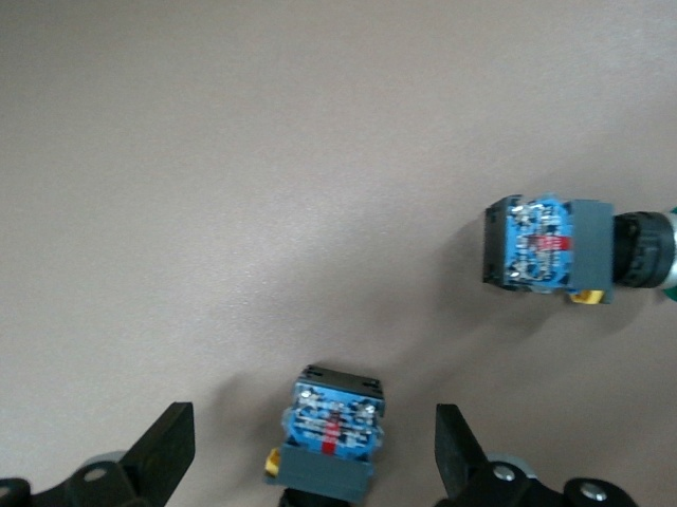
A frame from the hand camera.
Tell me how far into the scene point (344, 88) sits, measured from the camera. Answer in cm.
17.9
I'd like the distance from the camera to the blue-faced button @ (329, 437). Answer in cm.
15.1
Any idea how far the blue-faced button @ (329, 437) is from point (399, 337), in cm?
5.1
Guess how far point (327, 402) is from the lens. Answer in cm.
15.3
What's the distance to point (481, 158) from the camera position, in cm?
17.6
